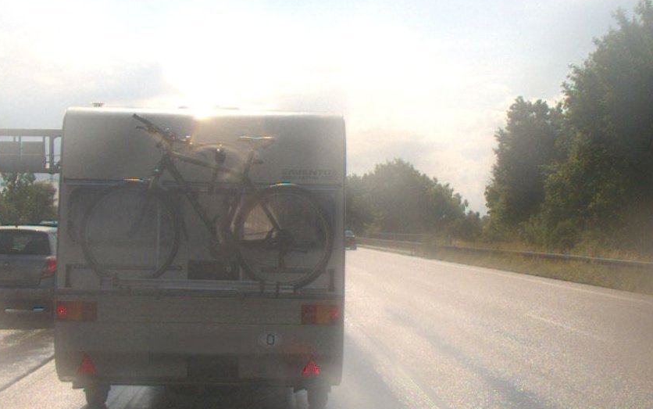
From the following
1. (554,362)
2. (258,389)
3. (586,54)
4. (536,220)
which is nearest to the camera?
(258,389)

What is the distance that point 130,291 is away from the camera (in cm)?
895

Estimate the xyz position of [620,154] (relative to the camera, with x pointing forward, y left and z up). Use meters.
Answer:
(46.44, -10.76, 1.74)

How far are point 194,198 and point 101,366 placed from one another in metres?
1.38

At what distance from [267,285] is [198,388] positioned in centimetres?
132

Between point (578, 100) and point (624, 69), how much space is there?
2.00 meters

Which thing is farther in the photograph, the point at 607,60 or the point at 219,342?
the point at 607,60

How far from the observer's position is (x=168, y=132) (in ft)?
28.7

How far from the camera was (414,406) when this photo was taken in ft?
36.1

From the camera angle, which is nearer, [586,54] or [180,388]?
[180,388]

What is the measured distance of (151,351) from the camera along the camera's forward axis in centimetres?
907

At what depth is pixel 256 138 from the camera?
9018mm

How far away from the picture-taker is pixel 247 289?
8748 mm

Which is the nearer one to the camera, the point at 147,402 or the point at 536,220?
the point at 147,402

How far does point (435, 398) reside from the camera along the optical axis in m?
11.6

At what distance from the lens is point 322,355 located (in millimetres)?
9431

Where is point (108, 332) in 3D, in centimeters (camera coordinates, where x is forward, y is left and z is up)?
(902, 157, -88)

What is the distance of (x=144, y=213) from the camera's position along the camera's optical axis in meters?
8.83

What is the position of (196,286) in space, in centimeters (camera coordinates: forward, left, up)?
(867, 90, -54)

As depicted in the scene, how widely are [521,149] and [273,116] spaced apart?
204ft

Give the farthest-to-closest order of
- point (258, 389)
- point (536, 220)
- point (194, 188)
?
point (536, 220) > point (258, 389) > point (194, 188)

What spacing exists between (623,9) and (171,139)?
4231 centimetres

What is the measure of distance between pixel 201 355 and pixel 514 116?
64.7 metres
